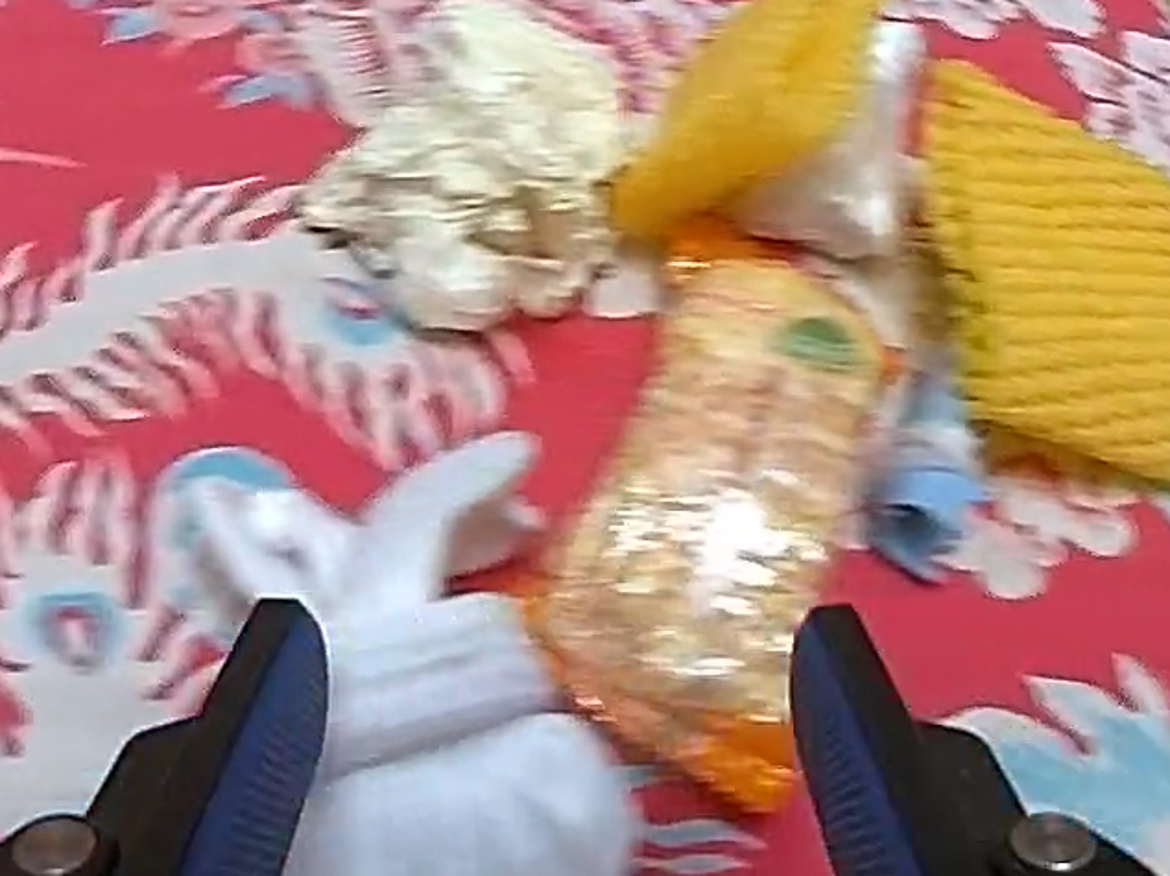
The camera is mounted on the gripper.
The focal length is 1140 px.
Operator: Which of the two gets the larger horizontal pixel coordinate, the crumpled cream paper wad or the orange snack wrapper?
Robot: the orange snack wrapper
Operator: If the orange snack wrapper tows the crumpled cream paper wad behind it, which way is the pair heading in the image, right or left?
Robot: right
Operator: Suppose a haze effect is added that grows stronger toward the bottom of the picture; which of the orange snack wrapper or the crumpled cream paper wad looks hazier?
Robot: the orange snack wrapper
